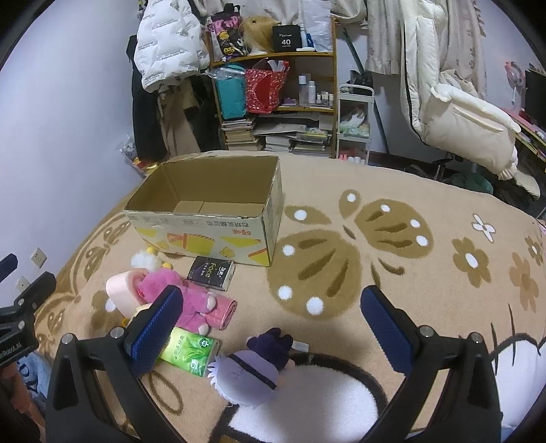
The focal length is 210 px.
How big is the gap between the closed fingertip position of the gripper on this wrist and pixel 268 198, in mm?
155

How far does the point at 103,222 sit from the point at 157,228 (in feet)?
1.165

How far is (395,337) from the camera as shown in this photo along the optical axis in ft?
0.217

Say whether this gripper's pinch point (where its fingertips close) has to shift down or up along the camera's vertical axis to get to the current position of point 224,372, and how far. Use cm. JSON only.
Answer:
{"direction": "down", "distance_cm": 12.4}

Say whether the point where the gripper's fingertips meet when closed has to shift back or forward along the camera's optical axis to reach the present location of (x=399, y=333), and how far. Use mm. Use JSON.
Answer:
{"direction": "back", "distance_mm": 65}

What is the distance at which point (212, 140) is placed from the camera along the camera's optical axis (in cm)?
126.1

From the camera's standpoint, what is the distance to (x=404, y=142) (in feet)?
3.800

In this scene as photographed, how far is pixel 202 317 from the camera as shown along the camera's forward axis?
0.826 feet

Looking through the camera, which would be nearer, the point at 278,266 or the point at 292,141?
the point at 278,266

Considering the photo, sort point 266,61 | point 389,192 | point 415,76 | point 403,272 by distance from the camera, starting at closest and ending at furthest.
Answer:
1. point 403,272
2. point 389,192
3. point 415,76
4. point 266,61

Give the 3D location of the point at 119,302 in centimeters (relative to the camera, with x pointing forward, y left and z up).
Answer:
(23.3, 22.4, -11.2)

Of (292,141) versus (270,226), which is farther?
(292,141)

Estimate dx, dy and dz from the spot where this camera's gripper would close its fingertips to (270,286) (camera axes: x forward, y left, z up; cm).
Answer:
(17.4, 0.5, -5.3)

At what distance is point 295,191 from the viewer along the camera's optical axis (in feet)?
1.499

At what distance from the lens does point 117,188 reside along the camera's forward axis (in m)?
1.102

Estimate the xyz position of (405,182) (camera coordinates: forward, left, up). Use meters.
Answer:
(0.465, -0.350, 0.116)

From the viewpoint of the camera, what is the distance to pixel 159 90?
33.38 inches

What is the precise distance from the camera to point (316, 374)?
208 millimetres

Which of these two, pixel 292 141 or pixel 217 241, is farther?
pixel 292 141

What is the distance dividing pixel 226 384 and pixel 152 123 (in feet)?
4.151

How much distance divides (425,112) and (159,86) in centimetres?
119.2

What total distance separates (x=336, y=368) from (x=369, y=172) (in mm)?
470

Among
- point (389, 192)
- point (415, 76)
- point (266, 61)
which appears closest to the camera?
point (389, 192)

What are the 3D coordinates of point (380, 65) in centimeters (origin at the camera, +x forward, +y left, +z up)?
(78.6, -58.9, 87.7)

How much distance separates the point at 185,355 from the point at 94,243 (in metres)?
0.429

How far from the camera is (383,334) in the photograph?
0.248 feet

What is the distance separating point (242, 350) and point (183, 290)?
0.362ft
